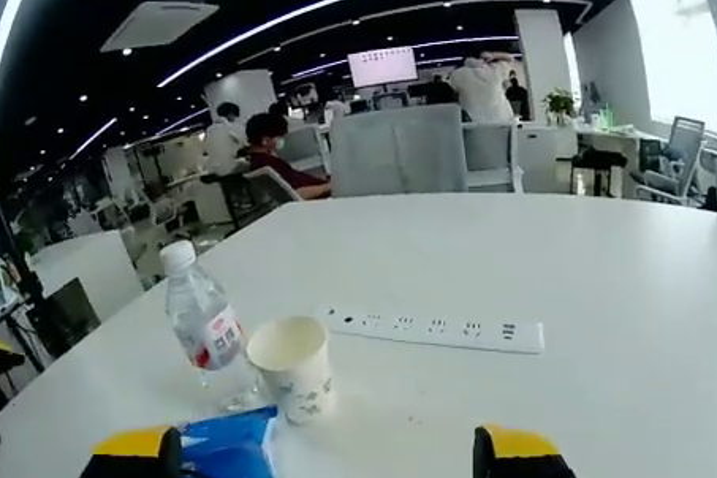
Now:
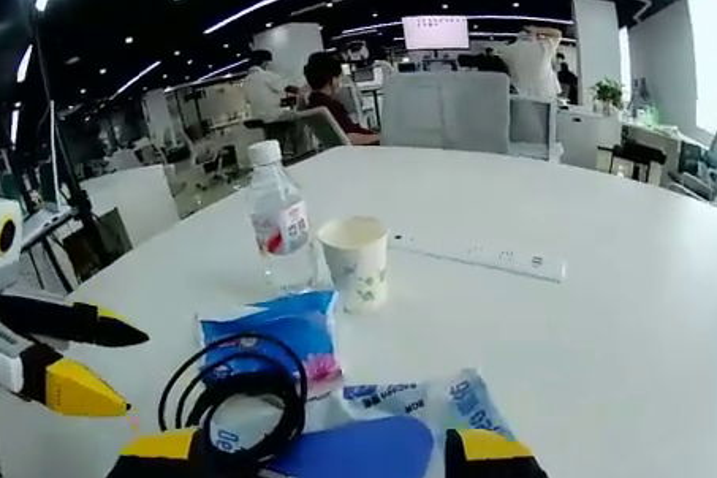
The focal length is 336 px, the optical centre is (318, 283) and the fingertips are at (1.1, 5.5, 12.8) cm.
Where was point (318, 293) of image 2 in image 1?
[257, 412]
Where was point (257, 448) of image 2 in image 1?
out of view
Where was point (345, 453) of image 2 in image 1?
out of view
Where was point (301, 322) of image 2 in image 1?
[239, 451]
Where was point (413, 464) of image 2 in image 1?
out of view
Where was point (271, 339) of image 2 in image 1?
out of view
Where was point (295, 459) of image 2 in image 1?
out of view
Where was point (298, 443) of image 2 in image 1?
out of view
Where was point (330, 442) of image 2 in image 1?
out of view
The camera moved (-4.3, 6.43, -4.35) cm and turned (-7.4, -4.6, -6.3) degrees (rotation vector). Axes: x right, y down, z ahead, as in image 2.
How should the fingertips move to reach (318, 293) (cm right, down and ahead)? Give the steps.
Same point in image 1: (257, 412)
Lens distortion: too large to triangulate
Depth by eye ≈ 32.6 cm
Right of the camera = (x - centre x) · depth / focal length = (318 - 318) · 32.6 / 336 = 0.0 cm
Down from the camera = (y - centre y) · depth / focal length = (293 - 283) · 32.6 / 336 = 1.0 cm
Offset = (right, down, depth) - fingertips = (0.0, 1.0, 32.6) - (1.1, 5.5, 12.8) = (-1.1, -4.5, 19.8) cm
Is that point where the fingertips would close? no
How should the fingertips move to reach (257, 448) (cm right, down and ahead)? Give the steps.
Same point in image 1: out of view, so can't triangulate
Depth by eye ≈ 21.9 cm
Right of the camera ≈ -4.5 cm
Down from the camera ≈ 11.9 cm
Offset = (right, down, depth) - fingertips = (-4.5, 11.9, 21.9) - (1.1, 5.5, 12.8) = (-5.6, 6.4, 9.1) cm
Is that point where the fingertips would close? no
